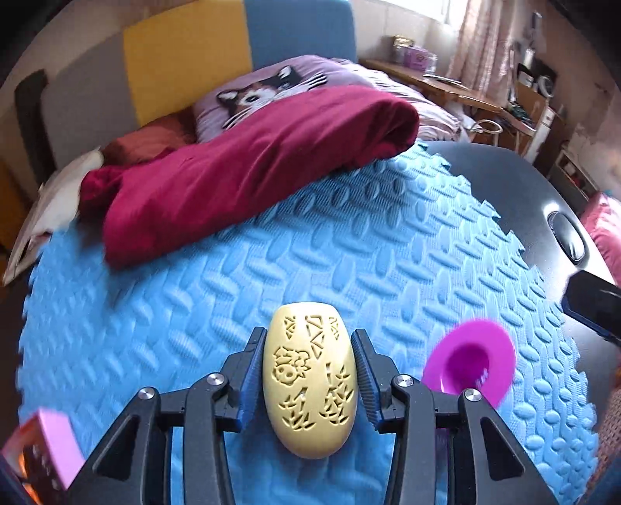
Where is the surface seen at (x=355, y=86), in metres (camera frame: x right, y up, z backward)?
(0.052, 0.200, -0.198)

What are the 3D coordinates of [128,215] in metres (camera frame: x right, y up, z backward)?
(-0.131, 0.041, -0.134)

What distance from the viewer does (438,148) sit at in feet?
0.99

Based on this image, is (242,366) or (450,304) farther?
(450,304)

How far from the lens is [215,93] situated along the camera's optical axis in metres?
0.46

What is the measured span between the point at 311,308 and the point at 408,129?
190 mm

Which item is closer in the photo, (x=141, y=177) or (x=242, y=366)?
(x=242, y=366)

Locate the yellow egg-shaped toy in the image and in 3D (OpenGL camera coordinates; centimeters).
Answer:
[309,378], at (0.0, -4.3, -8.8)

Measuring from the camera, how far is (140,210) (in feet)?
0.45

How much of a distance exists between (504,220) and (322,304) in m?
0.25

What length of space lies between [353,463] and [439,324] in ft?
0.32

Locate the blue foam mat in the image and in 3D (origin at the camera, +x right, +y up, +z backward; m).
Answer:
(349,252), at (0.028, 0.013, -0.162)

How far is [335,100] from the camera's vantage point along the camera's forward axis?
0.18 meters

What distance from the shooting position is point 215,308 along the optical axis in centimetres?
13.8

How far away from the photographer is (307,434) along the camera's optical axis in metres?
0.08

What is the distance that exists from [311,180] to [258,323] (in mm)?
124

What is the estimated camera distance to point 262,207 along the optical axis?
6.99 inches

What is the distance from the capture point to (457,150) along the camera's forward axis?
30.1cm

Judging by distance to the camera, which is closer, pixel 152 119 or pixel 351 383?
pixel 351 383
